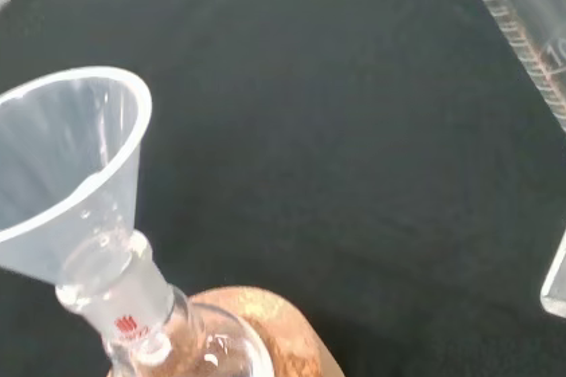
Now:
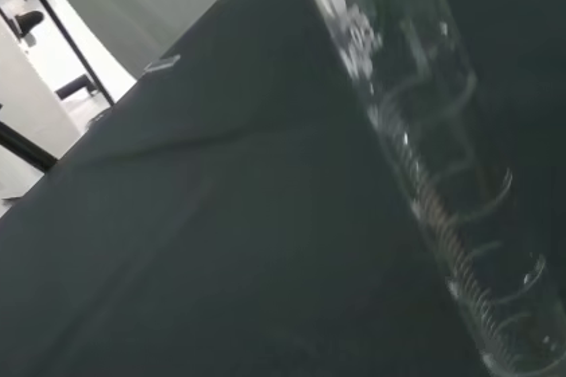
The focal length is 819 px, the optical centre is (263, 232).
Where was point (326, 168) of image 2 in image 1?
out of view
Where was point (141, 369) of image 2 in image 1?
[287, 34]
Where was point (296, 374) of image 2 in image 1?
[466, 52]
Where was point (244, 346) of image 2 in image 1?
[406, 19]
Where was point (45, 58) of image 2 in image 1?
out of view
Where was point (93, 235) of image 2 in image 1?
out of view
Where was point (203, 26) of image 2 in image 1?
out of view
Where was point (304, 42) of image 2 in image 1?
out of view
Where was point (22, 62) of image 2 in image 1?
out of view
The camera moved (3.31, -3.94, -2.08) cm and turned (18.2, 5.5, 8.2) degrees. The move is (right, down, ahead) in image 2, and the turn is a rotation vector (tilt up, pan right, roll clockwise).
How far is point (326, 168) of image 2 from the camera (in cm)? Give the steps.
Same point in image 1: out of view, so can't triangulate
Estimated depth ≈ 53.1 cm
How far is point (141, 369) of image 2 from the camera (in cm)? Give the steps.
Same point in image 1: (287, 34)
Lens distortion: small
Without the rotation = (287, 34) rotated by (-18.2, -5.5, -8.2) degrees = (199, 301)
Disparity in y = 301 - 369 = -68 px
Pixels from centre = 301 - 232 = 69 px
Depth = (focal length * move down - pixels from centre * move ahead) / disparity = (819 * (-3.94) - 69 * (-2.08)) / (-68) = (-3226.86 - (-143.52)) / (-68) = -3083.34 / (-68) = 45.3 cm
